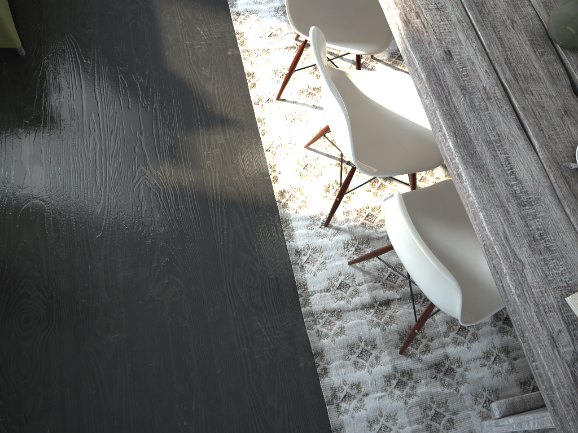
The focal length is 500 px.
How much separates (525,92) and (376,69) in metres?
1.11

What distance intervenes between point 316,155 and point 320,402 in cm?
102

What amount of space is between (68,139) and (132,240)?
57 cm

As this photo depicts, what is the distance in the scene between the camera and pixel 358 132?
5.84 ft

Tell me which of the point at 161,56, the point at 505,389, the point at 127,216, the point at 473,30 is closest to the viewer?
the point at 473,30

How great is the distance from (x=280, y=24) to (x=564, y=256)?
1.83 metres

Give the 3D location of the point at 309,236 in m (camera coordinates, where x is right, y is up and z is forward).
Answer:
(0.08, -0.08, 2.03)

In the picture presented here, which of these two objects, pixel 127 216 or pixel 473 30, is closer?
pixel 473 30

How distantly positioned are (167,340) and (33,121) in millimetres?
1146

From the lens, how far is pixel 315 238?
2.03 meters

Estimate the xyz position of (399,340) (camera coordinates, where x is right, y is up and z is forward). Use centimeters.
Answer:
(41, -46, 187)

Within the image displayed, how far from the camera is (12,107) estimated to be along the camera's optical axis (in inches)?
86.3

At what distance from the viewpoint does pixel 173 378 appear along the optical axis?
1.76m

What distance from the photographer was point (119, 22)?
245 cm

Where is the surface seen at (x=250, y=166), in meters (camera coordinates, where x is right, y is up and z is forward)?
(-0.17, 0.22, 2.16)

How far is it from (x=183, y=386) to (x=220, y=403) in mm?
144

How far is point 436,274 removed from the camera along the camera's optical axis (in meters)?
1.28

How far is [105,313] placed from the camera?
6.03ft

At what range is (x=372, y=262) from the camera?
2.01 metres

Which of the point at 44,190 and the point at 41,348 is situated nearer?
the point at 41,348

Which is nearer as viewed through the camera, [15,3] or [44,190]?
[44,190]

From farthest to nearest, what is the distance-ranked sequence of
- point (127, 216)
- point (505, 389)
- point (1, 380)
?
point (127, 216)
point (505, 389)
point (1, 380)

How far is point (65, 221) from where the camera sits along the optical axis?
6.51 feet
